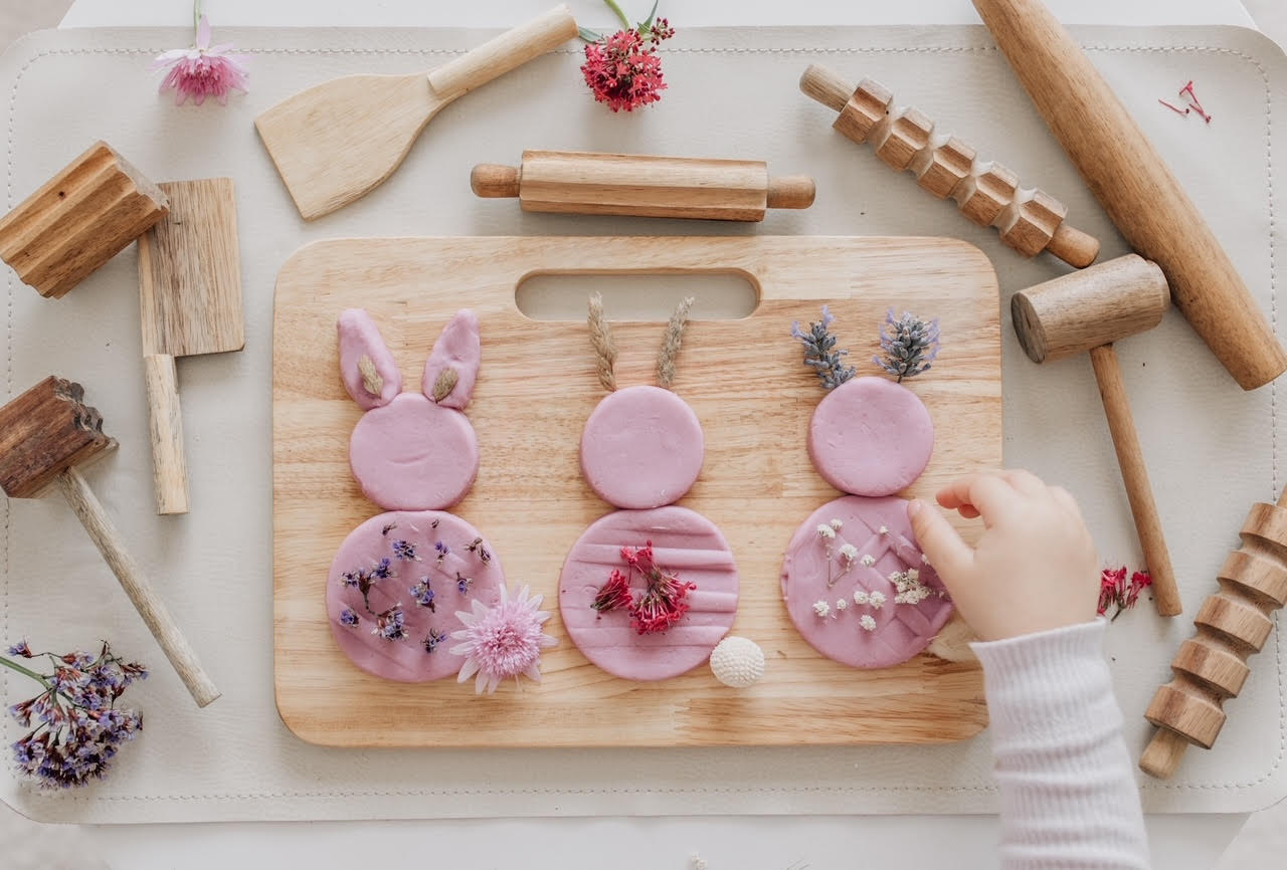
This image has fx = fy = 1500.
**Question:** I'm about to grab the wooden dough roller with ridges at (950, 167). How wide is it, in inches? Number only.
**Answer:** 1.2

**Question:** Let's figure out how wide the pink playdough disc with flowers at (685, 609) is. Use inches. Number only.
**Answer:** 3.6

**Question:** How wide does the wooden spatula at (185, 309) measure, in inches? Number only.
**Answer:** 2.1

**Question:** Please work out how wide the wooden mallet at (1095, 335) is. Use inches. Number only.
**Answer:** 2.6

**Question:** teleop here, will the smooth wooden rolling pin at (642, 187) fit between the pads at 2.1 inches open?
**Answer:** Yep

